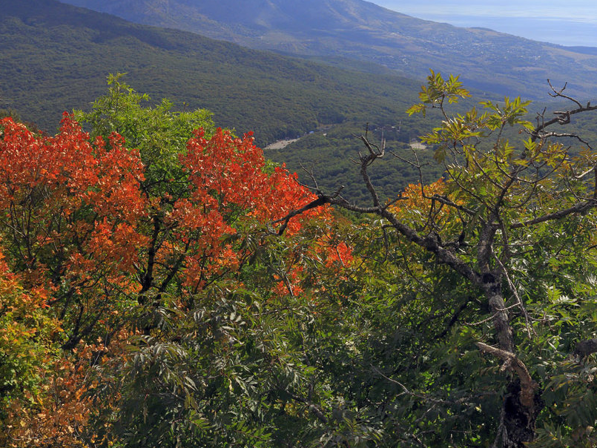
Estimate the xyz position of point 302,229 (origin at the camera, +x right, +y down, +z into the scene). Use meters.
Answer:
(0.06, 0.09, 7.99)

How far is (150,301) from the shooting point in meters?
6.54

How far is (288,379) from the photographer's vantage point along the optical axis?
547cm

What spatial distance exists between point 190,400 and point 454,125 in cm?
413

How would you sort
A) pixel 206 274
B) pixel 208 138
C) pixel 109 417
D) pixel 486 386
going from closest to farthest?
pixel 486 386
pixel 109 417
pixel 206 274
pixel 208 138

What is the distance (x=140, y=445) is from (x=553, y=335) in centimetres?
480

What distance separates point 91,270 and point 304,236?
7768 millimetres

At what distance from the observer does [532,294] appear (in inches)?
273

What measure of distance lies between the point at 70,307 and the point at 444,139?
530 inches

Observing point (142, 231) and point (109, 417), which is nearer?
point (109, 417)

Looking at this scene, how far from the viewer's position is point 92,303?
47.6 ft

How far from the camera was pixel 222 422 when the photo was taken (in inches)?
205

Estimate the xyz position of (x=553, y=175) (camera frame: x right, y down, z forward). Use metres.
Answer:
(4.16, -0.80, 8.07)

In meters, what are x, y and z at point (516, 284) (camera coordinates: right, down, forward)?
(2.93, 0.81, 6.69)

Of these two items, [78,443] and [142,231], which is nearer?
[78,443]

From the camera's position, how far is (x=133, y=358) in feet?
15.9

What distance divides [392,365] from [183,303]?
3355 millimetres

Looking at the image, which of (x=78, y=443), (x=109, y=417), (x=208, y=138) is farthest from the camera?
(x=208, y=138)

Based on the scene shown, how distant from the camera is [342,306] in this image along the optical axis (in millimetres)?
8375

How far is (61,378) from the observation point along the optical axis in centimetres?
1098

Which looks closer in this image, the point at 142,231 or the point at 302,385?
the point at 302,385

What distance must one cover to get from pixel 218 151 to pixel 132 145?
280 inches

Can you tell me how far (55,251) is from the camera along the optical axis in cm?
1390
